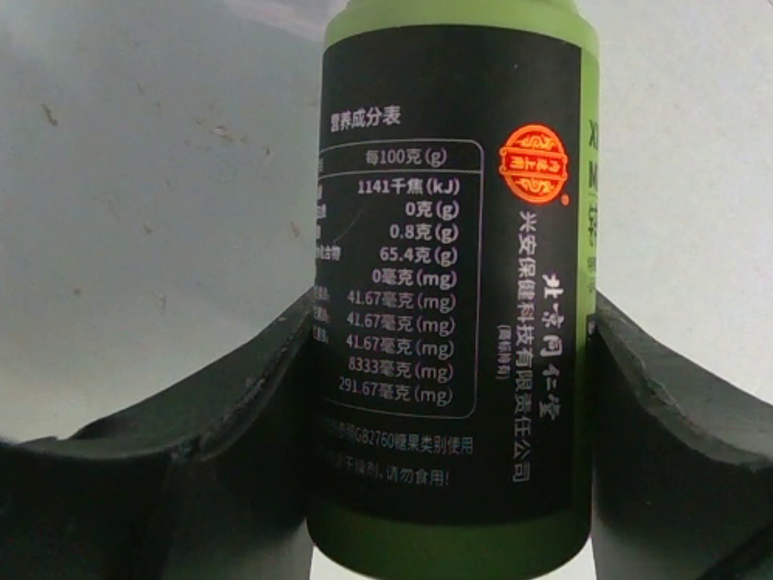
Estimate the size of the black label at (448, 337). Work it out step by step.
True size ≈ 7.2 cm
Edge pixels: (447, 523), (452, 27)
Size in the image = sqrt((452 - 447)^2 + (523 - 27)^2) = 496 px
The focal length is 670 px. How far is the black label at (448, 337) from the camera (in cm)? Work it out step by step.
Distance from the camera = focal length * true size / size in the image = 670 * 7.2 / 496 = 9.7 cm
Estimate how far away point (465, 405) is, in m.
0.096
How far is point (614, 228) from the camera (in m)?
0.179
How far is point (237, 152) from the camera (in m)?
0.163
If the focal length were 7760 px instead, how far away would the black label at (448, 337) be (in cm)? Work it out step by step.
Distance from the camera = focal length * true size / size in the image = 7760 * 7.2 / 496 = 112.6 cm
